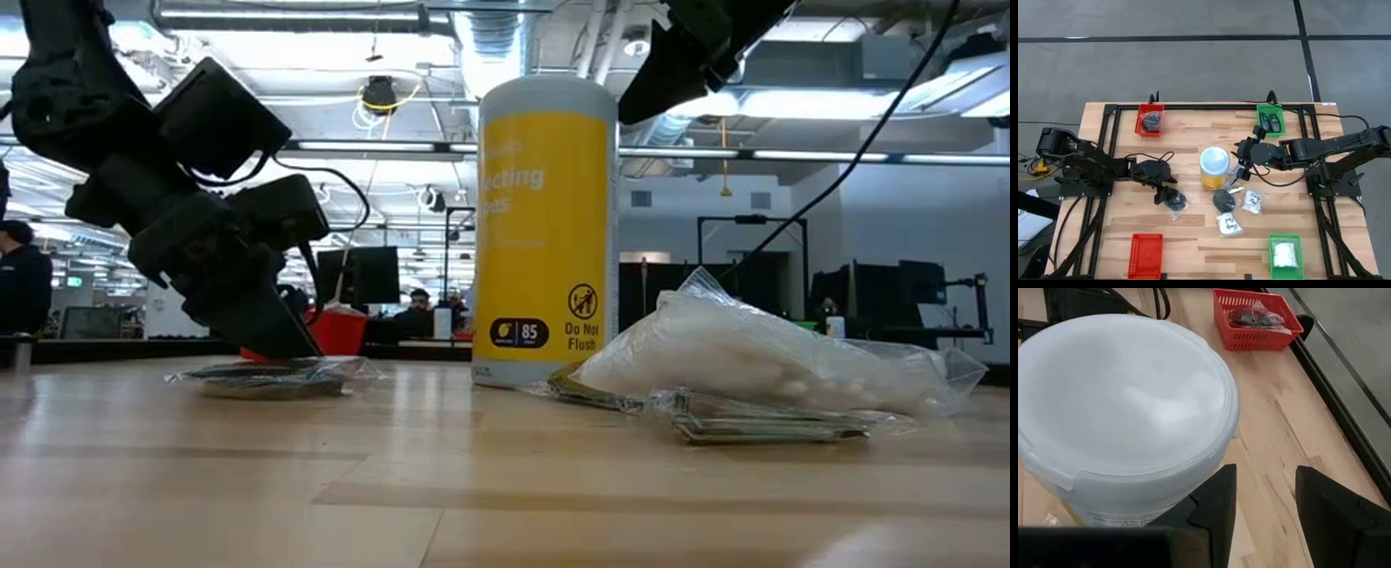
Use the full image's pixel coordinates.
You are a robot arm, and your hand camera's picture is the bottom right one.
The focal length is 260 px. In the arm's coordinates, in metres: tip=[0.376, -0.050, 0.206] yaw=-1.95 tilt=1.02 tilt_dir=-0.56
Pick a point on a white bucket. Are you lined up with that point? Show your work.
White bucket: at (1115, 403)
Where the gripper would land if it went straight down: (1193, 562)
Offset right in the image ≈ -0.068 m
Offset up in the image ≈ 0.031 m
Image right, in the arm's axes = (cos(yaw), sin(yaw)) = (cos(-1.95), sin(-1.95)) = (-0.370, -0.929)
Image up, in the arm's axes = (-sin(yaw), cos(yaw)) = (0.929, -0.370)
Move = offset right × image right + offset up × image up = -0.068 × (-0.370, -0.929) + 0.031 × (0.929, -0.370) = (0.054, 0.052) m
New position = tip + move = (0.376, -0.050) + (0.054, 0.052) = (0.430, 0.002) m
Length of the move = √(0.054² + 0.052²) = 0.075 m
Lined up (within 0.02 m)? 0.075 ≥ 0.02, so no
